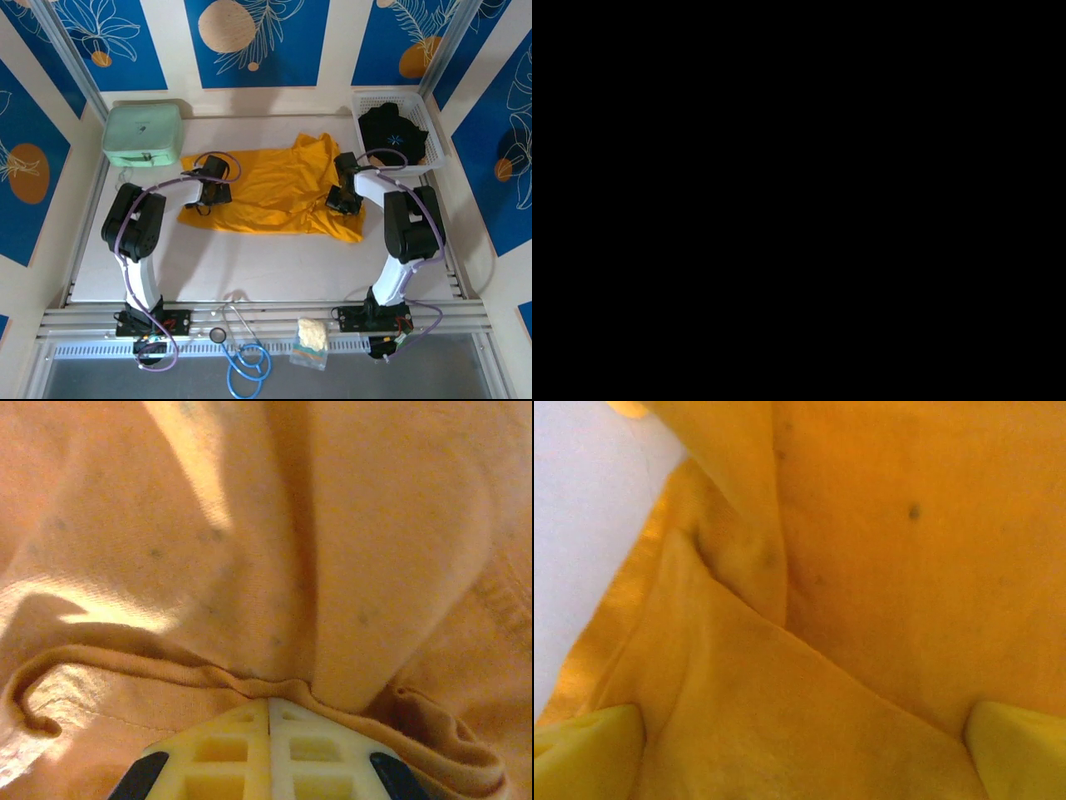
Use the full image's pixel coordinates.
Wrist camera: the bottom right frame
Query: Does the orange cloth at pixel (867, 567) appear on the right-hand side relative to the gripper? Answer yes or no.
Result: Yes
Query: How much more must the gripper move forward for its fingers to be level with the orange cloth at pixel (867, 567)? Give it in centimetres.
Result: 1.6 cm
